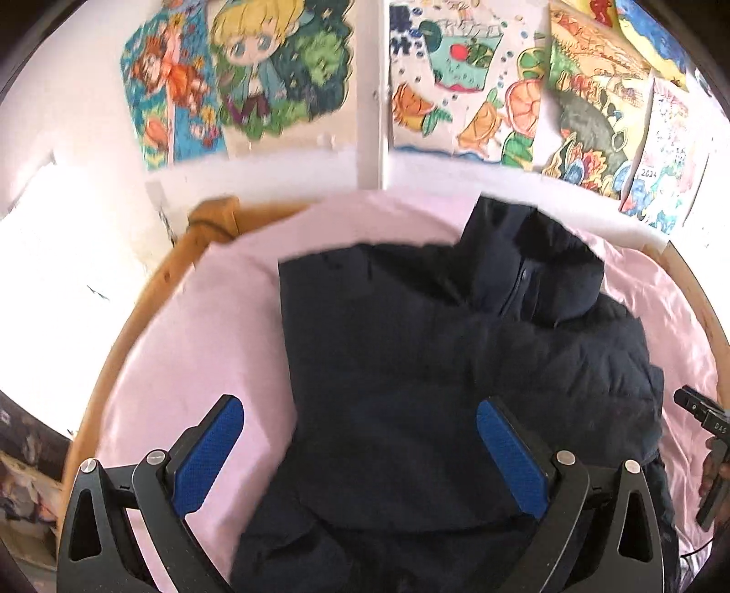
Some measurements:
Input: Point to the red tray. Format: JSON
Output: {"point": null}
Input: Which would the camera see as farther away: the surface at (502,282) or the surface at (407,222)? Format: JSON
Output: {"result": "surface at (407,222)"}
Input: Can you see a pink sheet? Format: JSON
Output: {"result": true}
